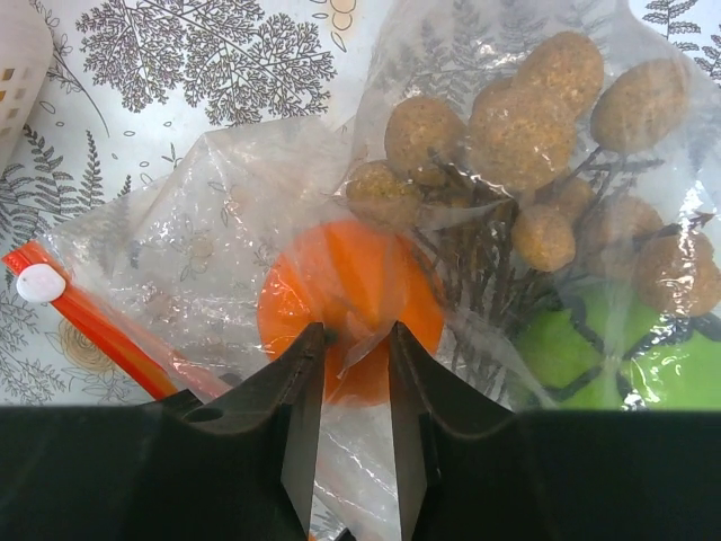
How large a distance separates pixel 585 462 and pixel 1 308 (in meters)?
0.322

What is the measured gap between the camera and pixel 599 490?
0.031 metres

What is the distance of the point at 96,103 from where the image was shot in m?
0.210

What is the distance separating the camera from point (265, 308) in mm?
166

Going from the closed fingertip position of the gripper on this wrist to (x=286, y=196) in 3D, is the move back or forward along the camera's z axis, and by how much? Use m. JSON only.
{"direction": "forward", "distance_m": 0.059}

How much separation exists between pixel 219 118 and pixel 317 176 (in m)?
0.053

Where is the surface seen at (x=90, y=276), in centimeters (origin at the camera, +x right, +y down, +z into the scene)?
(-13.7, 0.1, 22.2)

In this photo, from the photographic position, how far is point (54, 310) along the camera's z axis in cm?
25.4

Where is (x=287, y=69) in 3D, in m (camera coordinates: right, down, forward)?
(-0.032, -0.090, 0.193)

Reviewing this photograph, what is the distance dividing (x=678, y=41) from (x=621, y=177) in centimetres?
5.7

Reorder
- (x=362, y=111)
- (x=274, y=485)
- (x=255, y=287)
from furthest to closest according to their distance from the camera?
(x=255, y=287)
(x=362, y=111)
(x=274, y=485)

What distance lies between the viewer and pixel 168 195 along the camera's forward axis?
21.7 centimetres

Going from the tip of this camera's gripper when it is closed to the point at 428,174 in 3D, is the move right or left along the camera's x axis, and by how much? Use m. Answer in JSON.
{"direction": "right", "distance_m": 0.026}

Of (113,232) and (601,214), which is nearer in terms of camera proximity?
(601,214)

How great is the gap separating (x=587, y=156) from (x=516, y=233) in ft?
0.129

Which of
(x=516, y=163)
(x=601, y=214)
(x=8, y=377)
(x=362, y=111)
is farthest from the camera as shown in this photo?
(x=8, y=377)

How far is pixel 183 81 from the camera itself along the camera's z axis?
0.201 meters

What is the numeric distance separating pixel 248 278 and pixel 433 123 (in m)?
0.119

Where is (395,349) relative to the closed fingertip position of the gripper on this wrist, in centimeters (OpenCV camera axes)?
(1.1, 0.1, -2.7)

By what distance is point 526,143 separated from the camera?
14.5cm

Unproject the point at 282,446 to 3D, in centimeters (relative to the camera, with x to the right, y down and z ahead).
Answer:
(-1.2, 2.6, 6.8)

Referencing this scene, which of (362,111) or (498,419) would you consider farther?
(362,111)

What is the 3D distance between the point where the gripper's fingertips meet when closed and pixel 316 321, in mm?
18

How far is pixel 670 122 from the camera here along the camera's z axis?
165 millimetres

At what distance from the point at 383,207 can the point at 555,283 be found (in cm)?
7.2

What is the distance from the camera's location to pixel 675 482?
0.031m

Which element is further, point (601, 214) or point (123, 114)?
point (123, 114)
